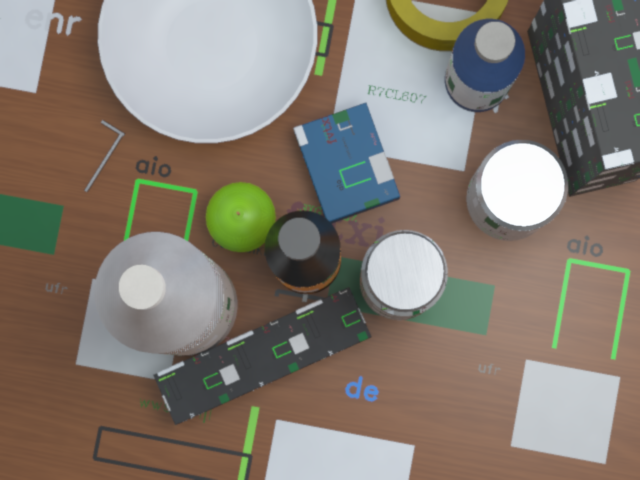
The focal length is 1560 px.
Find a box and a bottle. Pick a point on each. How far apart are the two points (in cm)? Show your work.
Box: pixel (262, 356), depth ≈ 132.4 cm
Bottle: pixel (164, 296), depth ≈ 107.1 cm
Difference in the image plane ≈ 8.3 cm
Depth difference = 132.4 − 107.1 = 25.3 cm
Distance = √(difference in the image plane² + depth difference²) = √(8.3² + 25.3²) = 26.6 cm
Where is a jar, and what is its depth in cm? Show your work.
Position in the image: (403, 275)
Opposite edges: (404, 230), (404, 319)
Span in the image = 319 − 230 = 89 px
True span ≈ 7.2 cm
Distance from the camera = focal length × true span ÷ span in the image = 1560 × 7.2 ÷ 89 = 126.2 cm
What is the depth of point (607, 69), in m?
1.185
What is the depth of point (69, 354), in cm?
136.3
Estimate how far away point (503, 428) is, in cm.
135.2
